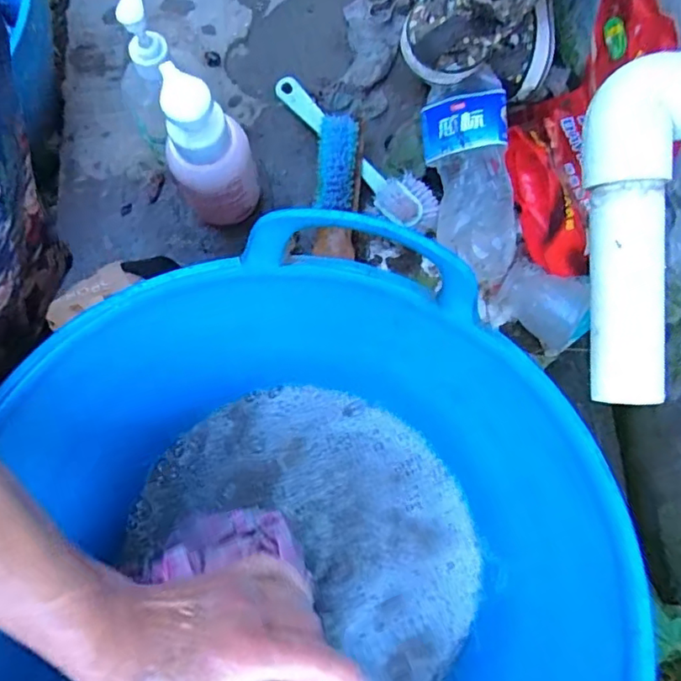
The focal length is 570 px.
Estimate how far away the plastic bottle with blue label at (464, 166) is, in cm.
51.2
